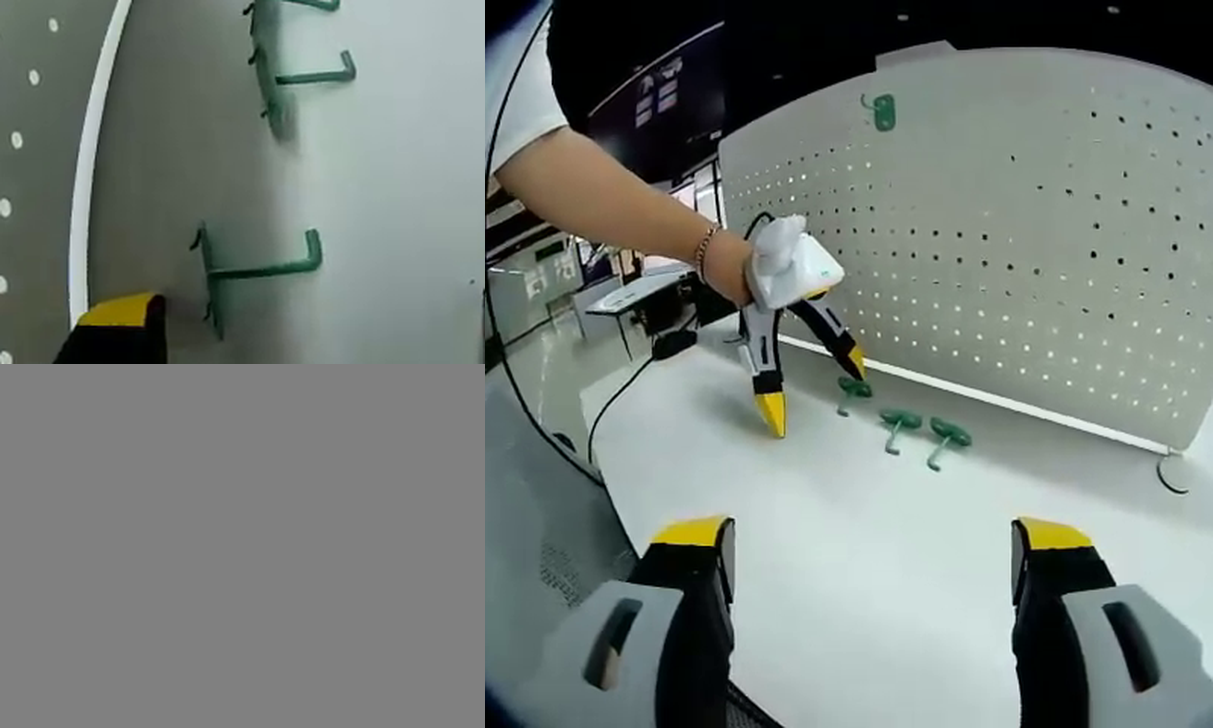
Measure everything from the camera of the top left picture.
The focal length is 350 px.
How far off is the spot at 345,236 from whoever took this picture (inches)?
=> About 5.0 in from the camera.
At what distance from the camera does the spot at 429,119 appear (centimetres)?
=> Roughly 13.1 cm.
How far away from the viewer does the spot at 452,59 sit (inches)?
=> It's 5.3 in away.
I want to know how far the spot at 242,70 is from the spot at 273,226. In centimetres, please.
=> Looks like 7.1 cm.
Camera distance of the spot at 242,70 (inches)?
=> The camera is 6.1 in from the spot at 242,70.
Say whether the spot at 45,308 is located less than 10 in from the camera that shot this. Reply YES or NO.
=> YES
